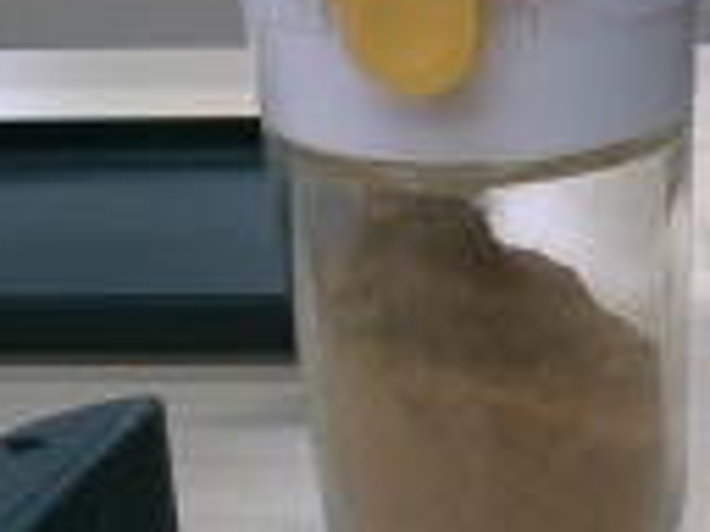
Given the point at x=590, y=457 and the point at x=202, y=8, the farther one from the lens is the point at x=202, y=8.
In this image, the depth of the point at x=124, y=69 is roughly 45 cm.
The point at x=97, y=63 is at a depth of 46 cm.
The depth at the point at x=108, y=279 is 26 cm.
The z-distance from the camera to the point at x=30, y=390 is 24 cm.
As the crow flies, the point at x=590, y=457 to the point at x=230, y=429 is 10 cm.
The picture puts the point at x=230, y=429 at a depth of 22 cm.
